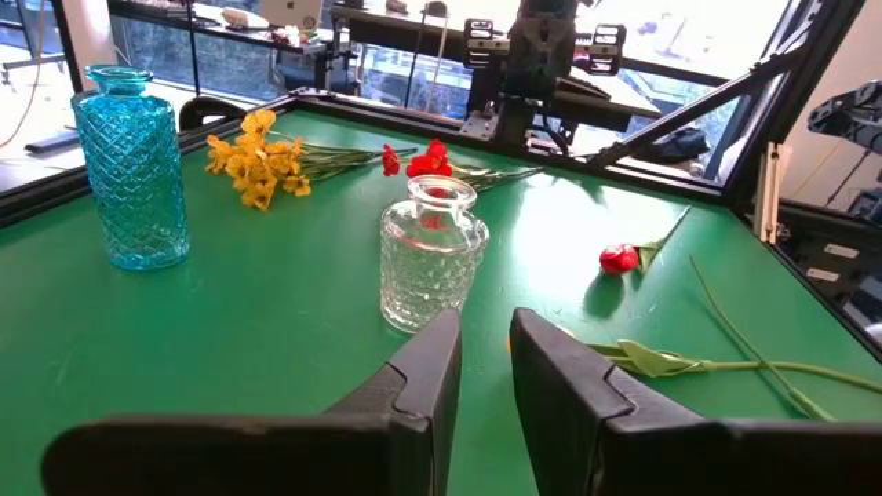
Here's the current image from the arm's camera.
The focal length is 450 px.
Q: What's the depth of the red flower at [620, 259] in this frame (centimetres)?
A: 43.7 centimetres
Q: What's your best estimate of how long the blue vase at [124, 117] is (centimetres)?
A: 14.0 centimetres
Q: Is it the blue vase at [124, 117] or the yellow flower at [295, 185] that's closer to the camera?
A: the blue vase
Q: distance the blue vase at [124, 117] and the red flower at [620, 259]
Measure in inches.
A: 16.4 inches
